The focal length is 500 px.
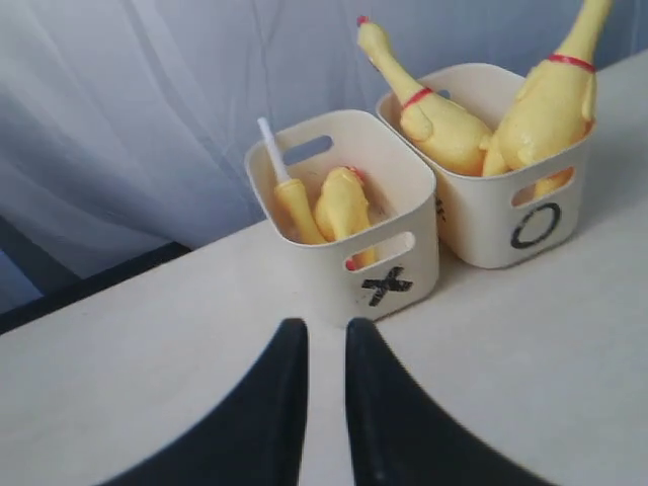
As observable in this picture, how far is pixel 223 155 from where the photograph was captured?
0.86 m

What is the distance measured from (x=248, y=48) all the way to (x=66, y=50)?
0.831ft

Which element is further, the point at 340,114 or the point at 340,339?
the point at 340,114

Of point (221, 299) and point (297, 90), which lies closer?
point (221, 299)

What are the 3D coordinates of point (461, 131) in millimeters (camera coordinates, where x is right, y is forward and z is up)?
(166, 600, 107)

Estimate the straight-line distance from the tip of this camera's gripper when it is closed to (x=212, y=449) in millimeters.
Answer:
55

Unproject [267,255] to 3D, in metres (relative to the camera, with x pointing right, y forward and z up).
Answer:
(-0.079, 0.711, -0.051)

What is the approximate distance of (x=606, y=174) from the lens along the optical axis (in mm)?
683

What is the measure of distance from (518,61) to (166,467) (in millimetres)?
1047

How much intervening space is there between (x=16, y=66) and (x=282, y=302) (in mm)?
499

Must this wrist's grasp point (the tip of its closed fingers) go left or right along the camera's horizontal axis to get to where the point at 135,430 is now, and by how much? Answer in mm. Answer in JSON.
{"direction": "left", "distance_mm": 204}

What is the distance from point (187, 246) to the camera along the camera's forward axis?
40.85 inches

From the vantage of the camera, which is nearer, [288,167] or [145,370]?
[145,370]

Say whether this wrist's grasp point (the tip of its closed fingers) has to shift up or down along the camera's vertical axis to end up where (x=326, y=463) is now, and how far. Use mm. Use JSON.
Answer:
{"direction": "down", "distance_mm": 195}

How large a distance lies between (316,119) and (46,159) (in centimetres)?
46.7

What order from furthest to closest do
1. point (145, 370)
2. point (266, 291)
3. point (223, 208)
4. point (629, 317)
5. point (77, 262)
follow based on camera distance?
point (77, 262) > point (223, 208) > point (266, 291) > point (145, 370) > point (629, 317)

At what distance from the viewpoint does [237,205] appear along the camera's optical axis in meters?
0.94

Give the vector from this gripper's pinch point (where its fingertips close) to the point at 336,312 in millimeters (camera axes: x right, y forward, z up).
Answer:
(14, 436, -71)

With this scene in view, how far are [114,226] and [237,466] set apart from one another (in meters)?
1.01

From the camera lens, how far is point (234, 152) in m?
0.86

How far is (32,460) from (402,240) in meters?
0.47

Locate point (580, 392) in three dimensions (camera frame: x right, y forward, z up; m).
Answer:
(0.239, 0.467, -0.160)

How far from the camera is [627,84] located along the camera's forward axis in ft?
2.75

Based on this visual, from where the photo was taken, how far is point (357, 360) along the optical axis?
95mm

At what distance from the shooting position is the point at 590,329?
1.682ft

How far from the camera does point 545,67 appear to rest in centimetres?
52.8

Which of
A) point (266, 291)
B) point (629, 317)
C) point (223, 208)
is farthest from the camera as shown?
point (223, 208)
